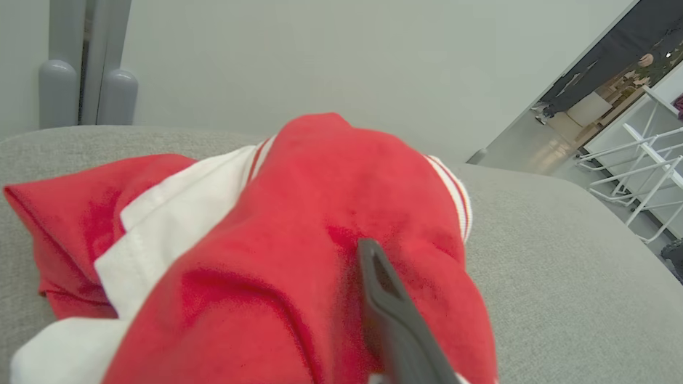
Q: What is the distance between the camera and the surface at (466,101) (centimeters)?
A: 85.0 cm
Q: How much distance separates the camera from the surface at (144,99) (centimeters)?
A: 50.7 cm
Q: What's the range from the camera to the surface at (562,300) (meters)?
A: 0.329 m
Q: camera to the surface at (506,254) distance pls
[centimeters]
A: 33.9 cm
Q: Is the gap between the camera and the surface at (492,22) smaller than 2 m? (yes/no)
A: yes
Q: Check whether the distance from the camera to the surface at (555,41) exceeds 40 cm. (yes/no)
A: yes
